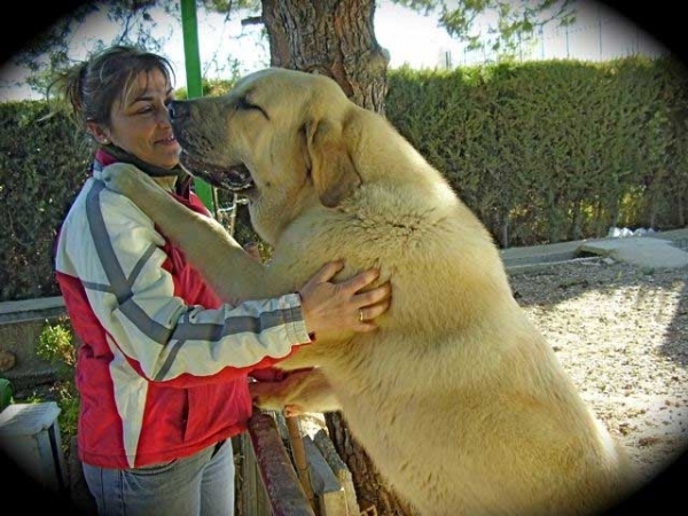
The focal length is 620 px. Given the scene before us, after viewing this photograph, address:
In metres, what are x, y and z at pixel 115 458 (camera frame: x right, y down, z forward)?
(-0.74, 0.65, 2.03)

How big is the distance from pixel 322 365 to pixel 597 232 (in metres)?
9.82

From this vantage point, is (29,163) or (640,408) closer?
(640,408)

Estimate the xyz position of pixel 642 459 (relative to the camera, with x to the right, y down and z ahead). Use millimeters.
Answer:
(1733, 1167, 3625)

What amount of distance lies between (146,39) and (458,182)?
20.0 feet

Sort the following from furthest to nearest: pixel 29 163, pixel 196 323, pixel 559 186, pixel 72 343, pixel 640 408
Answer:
pixel 559 186, pixel 29 163, pixel 72 343, pixel 640 408, pixel 196 323

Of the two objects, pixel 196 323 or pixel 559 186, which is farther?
pixel 559 186

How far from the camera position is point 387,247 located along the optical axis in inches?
89.2

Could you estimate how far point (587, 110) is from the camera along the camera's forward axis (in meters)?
10.4

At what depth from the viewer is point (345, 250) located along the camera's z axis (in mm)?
2258

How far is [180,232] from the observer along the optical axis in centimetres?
233

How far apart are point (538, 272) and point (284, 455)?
7293 millimetres

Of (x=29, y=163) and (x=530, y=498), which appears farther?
(x=29, y=163)

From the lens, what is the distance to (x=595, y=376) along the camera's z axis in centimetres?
538

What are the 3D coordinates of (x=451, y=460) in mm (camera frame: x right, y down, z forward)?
(378, 714, 2203)

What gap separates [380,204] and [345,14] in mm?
1375

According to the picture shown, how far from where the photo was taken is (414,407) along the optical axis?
225 cm

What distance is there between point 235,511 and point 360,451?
0.95 m

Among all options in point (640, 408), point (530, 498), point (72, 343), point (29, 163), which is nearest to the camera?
point (530, 498)

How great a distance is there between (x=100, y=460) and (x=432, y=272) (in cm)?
129

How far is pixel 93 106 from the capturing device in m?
2.28

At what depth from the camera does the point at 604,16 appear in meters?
4.71

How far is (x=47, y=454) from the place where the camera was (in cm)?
396
